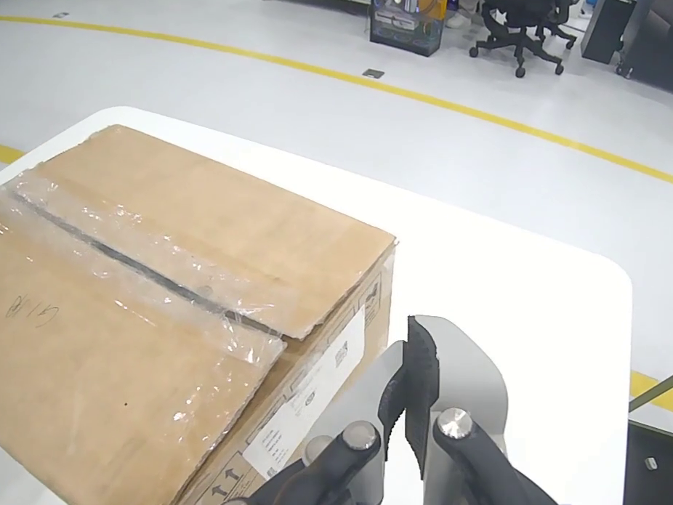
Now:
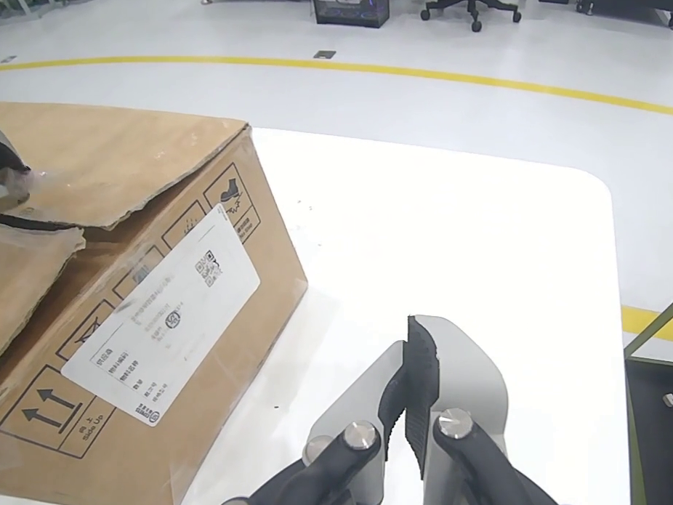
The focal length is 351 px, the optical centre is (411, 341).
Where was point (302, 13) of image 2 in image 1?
[357, 28]
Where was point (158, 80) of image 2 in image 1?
[208, 67]
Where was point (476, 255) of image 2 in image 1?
[513, 325]
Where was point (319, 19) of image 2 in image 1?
[372, 38]
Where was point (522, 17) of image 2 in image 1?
[564, 70]
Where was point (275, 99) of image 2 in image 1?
[320, 108]
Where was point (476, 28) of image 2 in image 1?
[519, 74]
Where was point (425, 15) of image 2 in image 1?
[473, 52]
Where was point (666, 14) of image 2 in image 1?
out of view
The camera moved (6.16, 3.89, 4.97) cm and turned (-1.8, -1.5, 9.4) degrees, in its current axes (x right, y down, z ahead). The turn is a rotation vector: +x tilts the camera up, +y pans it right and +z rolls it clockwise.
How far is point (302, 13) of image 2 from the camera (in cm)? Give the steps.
Same point in image 1: (357, 28)
Lens distortion: too large to triangulate
Estimated depth ≈ 234.3 cm
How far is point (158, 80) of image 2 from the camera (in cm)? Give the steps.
Same point in image 1: (208, 67)
Lens distortion: too large to triangulate
Estimated depth ≈ 188.3 cm
